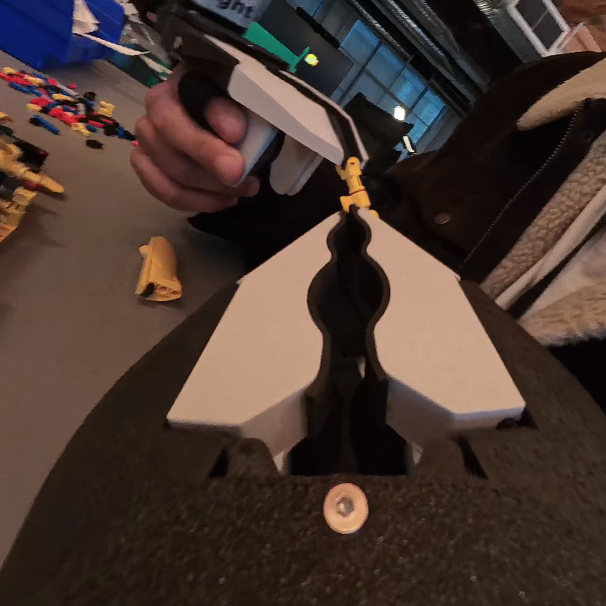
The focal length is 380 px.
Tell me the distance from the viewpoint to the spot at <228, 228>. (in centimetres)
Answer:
around 36.1 centimeters
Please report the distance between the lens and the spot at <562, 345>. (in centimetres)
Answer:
around 20.3 centimeters
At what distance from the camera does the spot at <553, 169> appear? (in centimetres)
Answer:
around 23.9 centimeters
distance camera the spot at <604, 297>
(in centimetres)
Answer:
around 18.1 centimeters
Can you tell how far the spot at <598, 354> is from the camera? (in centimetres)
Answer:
around 19.2 centimeters
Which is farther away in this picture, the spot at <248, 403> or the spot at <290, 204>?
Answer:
the spot at <290, 204>
